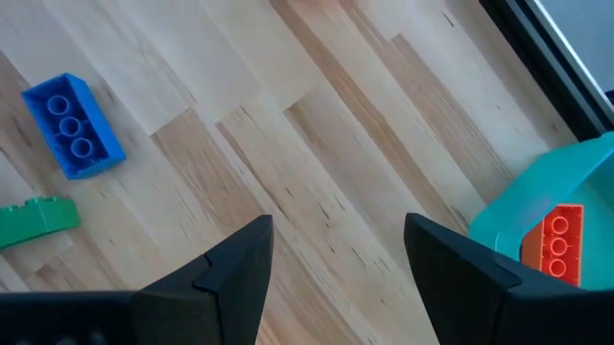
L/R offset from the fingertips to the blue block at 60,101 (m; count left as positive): +0.182
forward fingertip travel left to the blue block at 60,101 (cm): 11.7
